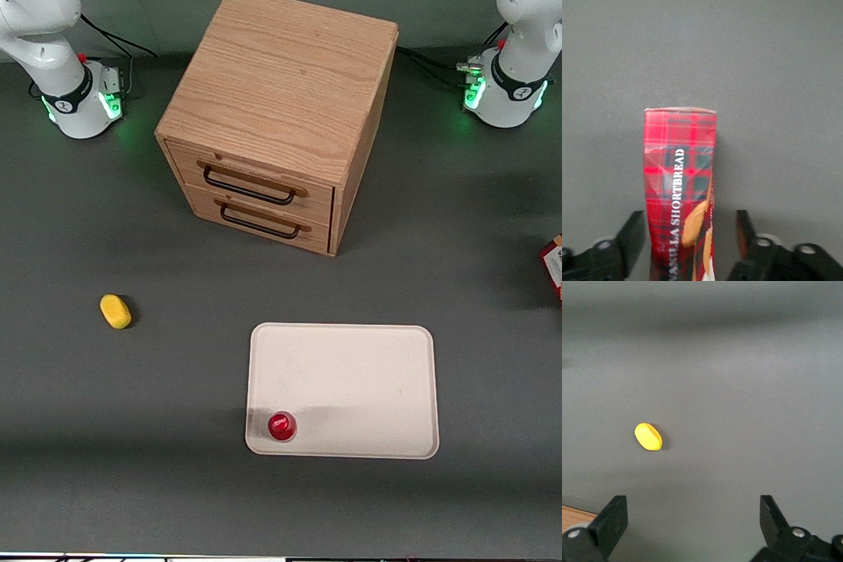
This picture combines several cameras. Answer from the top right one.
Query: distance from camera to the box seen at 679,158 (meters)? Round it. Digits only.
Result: 0.12
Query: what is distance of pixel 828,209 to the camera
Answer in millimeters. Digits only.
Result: 224
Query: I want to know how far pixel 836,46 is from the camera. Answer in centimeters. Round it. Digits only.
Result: 24
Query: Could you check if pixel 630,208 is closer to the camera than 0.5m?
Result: yep
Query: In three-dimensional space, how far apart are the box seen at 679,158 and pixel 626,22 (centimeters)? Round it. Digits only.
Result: 18
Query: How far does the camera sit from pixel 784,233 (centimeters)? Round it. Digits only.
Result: 22
